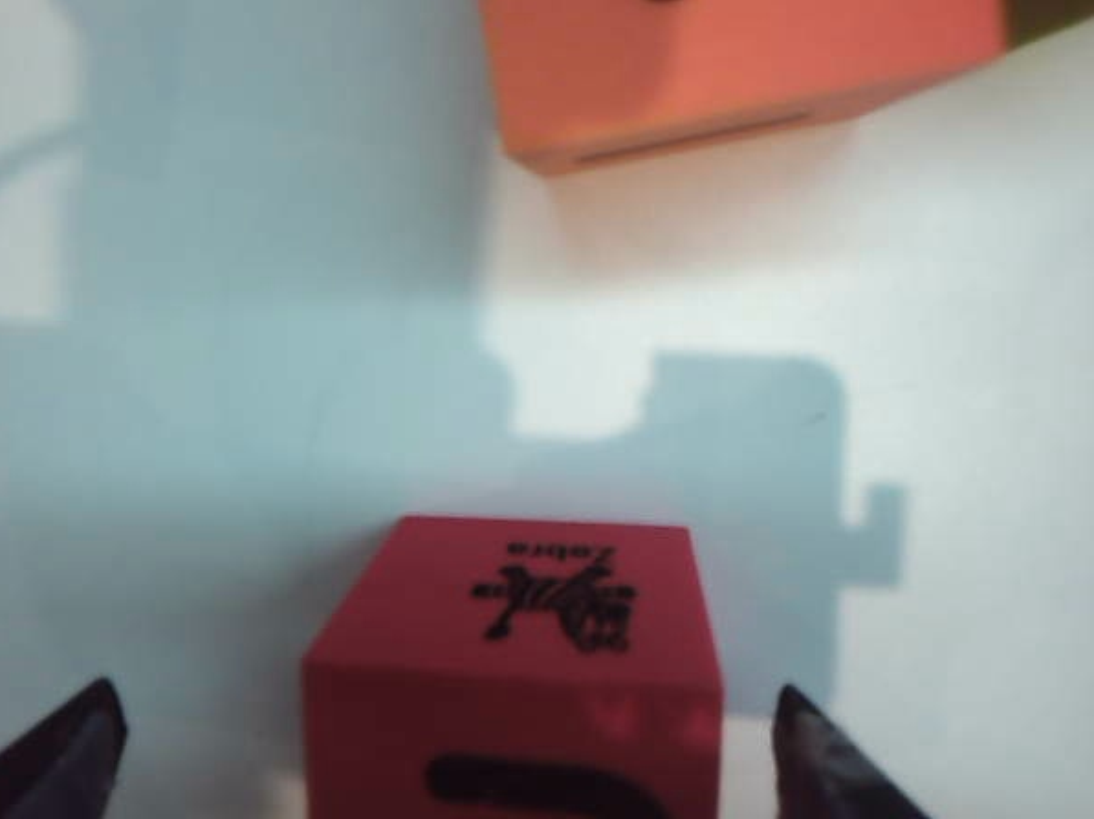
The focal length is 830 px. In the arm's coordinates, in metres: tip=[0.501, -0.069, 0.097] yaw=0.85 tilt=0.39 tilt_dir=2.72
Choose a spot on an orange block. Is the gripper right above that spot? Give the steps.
Orange block: at (790, 32)
Spot straight below the gripper: (450, 694)
Gap right in the image: about 0.034 m
Gap up in the image: about 0.074 m
Image right, in the arm's axes = (cos(yaw), sin(yaw)) = (cos(0.85), sin(0.85)) = (0.660, 0.751)
Image up, in the arm's axes = (-sin(yaw), cos(yaw)) = (-0.751, 0.660)
Move = gap right * image right + gap up * image up = 0.034 * (0.660, 0.751) + 0.074 * (-0.751, 0.660) = (-0.033, 0.074) m
Target = tip + move = (0.501, -0.069) + (-0.033, 0.074) = (0.468, 0.005) m
Length of the move = sqrt((-0.033)^2 + 0.074^2) = 0.081 m
Lined up (within 0.02 m)? 0.081 >= 0.02, so no
